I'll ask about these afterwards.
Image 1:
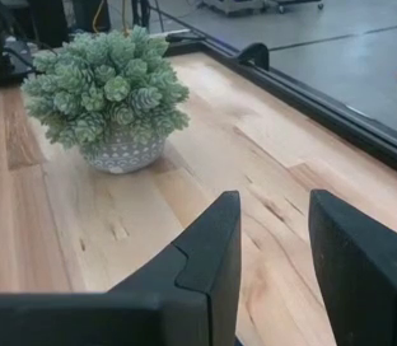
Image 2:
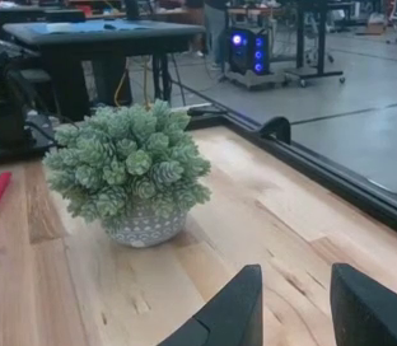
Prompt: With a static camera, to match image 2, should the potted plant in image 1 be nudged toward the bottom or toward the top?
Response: Toward the bottom.

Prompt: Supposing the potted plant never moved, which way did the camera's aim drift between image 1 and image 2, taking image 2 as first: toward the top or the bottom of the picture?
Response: The bottom.

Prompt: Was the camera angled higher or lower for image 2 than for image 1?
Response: Higher.

